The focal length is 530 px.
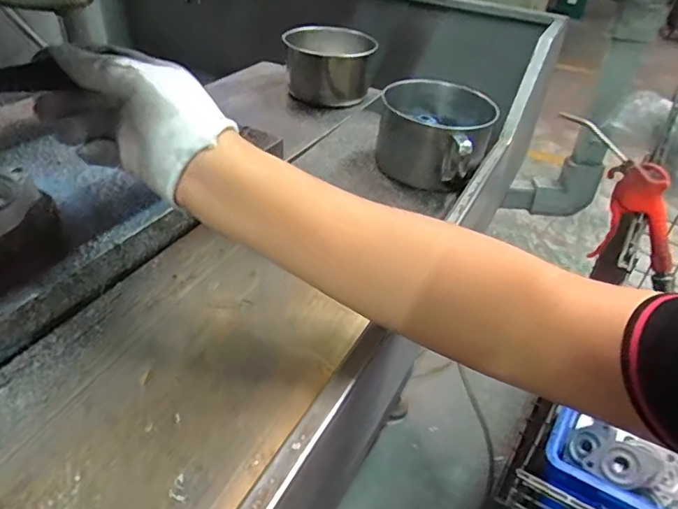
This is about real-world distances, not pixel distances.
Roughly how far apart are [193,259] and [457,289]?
9.17 inches

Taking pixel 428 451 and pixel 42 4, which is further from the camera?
pixel 428 451

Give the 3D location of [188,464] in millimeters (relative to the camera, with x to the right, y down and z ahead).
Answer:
(-90, 125, 312)

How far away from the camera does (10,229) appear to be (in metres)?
0.394

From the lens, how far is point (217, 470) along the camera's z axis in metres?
0.311

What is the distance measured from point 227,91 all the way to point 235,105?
0.045m

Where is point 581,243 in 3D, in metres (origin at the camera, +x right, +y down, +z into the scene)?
(1.010, -0.045, 2.191)

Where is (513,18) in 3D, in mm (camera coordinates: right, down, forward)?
(292, -395, 879)

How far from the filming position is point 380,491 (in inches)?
47.70

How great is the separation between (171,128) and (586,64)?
0.986 m

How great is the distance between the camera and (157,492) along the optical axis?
29.9cm

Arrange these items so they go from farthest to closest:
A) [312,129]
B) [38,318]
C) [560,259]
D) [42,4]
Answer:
1. [560,259]
2. [312,129]
3. [38,318]
4. [42,4]

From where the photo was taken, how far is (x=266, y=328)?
402 millimetres

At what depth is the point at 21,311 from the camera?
36.0 centimetres

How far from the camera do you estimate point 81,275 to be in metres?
0.398

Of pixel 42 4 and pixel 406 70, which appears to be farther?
pixel 406 70

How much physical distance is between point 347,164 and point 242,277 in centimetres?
23.7

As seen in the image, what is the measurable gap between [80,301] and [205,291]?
94mm

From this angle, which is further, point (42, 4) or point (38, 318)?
point (38, 318)

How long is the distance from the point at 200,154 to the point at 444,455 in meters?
1.177

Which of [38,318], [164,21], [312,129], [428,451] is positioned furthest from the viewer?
[428,451]

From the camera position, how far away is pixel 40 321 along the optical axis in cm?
37.5

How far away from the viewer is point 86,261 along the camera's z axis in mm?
401
